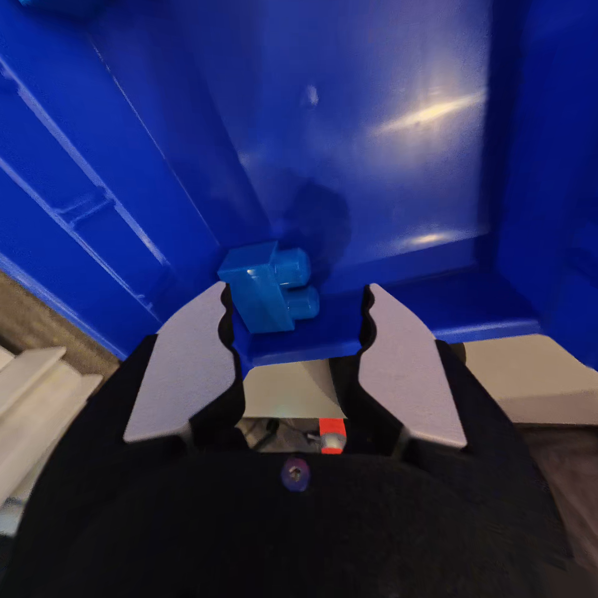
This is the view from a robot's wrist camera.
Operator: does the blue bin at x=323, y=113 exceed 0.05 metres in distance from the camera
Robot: yep
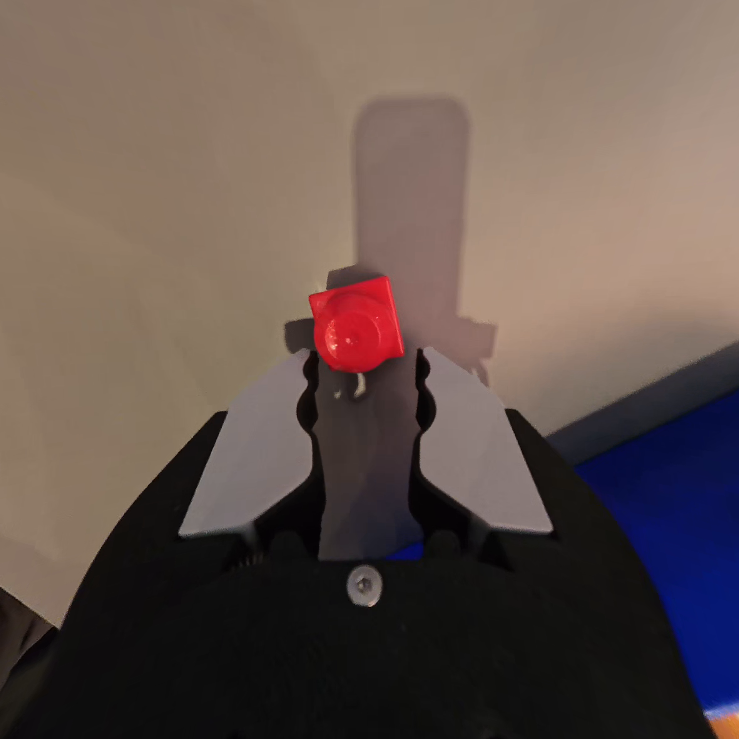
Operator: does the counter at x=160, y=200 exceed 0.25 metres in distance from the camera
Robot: nope
